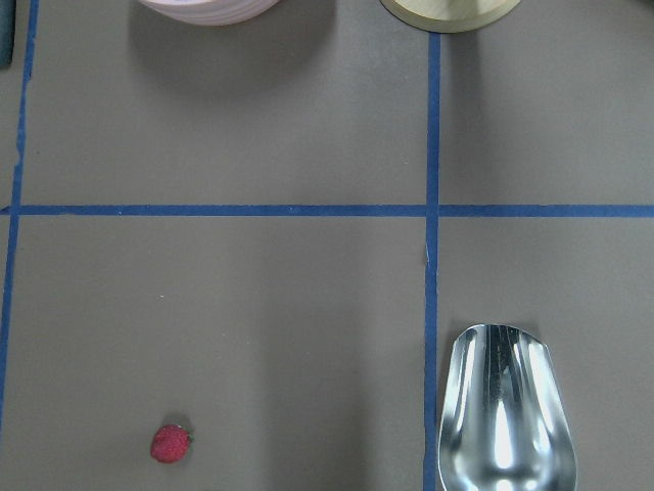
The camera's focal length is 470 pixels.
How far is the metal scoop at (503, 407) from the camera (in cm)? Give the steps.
True span ≈ 8.9 cm
Endpoints: (442, 407), (562, 407)
Span in the image = 562 - 442 = 120 px
Depth = focal length · true span / span in the image = 470 · 8.9 / 120 = 34.9 cm
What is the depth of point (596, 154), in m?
0.386
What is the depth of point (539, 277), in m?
0.385
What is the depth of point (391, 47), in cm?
41.9
